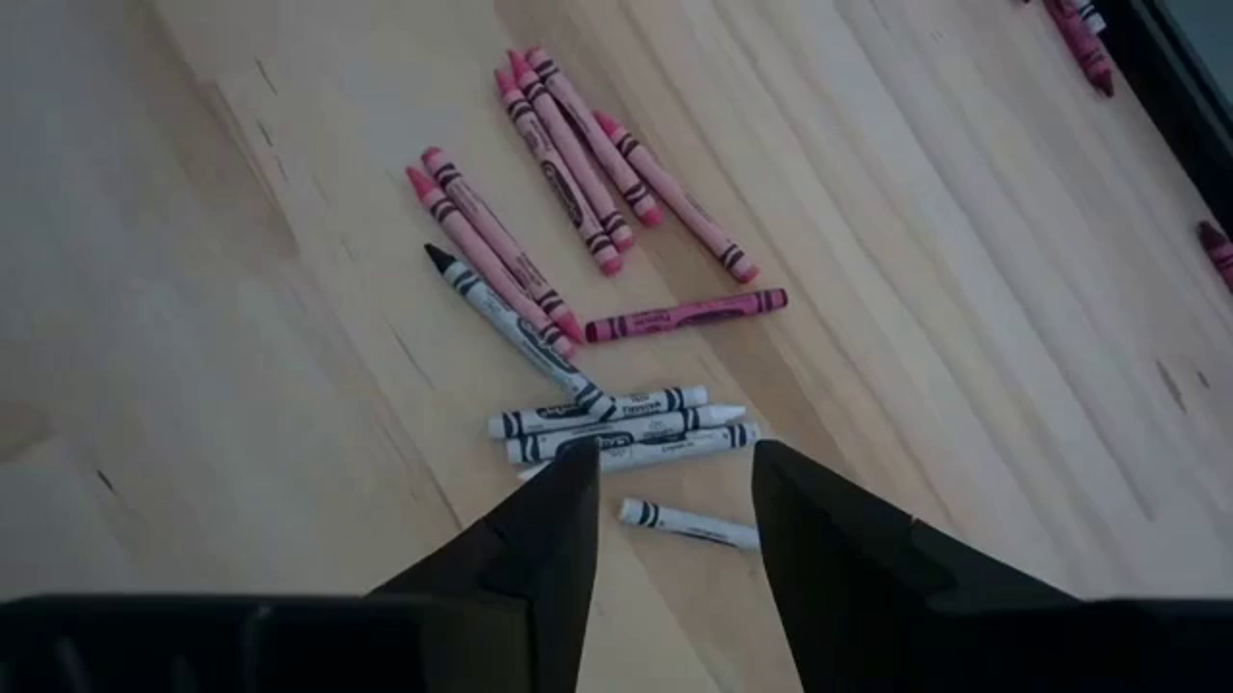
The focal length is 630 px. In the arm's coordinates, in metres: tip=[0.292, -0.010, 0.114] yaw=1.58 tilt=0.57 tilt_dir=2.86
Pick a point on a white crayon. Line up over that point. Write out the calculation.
White crayon: at (627, 432)
Where the gripper would land: (590, 460)
Offset right in the picture ≈ 0.012 m
Offset up in the picture ≈ 0.010 m
Picture right, in the arm's axes = (cos(yaw), sin(yaw)) = (cos(1.58), sin(1.58)) = (-0.009, 1.000)
Picture up, in the arm's axes = (-sin(yaw), cos(yaw)) = (-1.000, -0.009)
Move = offset right × picture right + offset up × picture up = 0.012 × (-0.009, 1.000) + 0.010 × (-1.000, -0.009) = (-0.010, 0.012) m
Goal = tip + move = (0.292, -0.010) + (-0.010, 0.012) = (0.282, 0.002) m
Distance to move = √((-0.010)² + 0.012²) = 0.016 m
Lined up already (within 0.02 m)? 0.016 < 0.02, so yes
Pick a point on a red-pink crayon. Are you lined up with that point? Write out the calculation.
Red-pink crayon: at (734, 260)
Where the gripper would land: (590, 460)
Offset right in the picture ≈ 0.056 m
Offset up in the picture ≈ 0.078 m
Picture right, in the arm's axes = (cos(yaw), sin(yaw)) = (cos(1.58), sin(1.58)) = (-0.009, 1.000)
Picture up, in the arm's axes = (-sin(yaw), cos(yaw)) = (-1.000, -0.009)
Move = offset right × picture right + offset up × picture up = 0.056 × (-0.009, 1.000) + 0.078 × (-1.000, -0.009) = (-0.079, 0.055) m
Goal = tip + move = (0.292, -0.010) + (-0.079, 0.055) = (0.213, 0.045) m
Distance to move = √((-0.079)² + 0.055²) = 0.096 m
Lined up (within 0.02 m)? 0.096 ≥ 0.02, so no
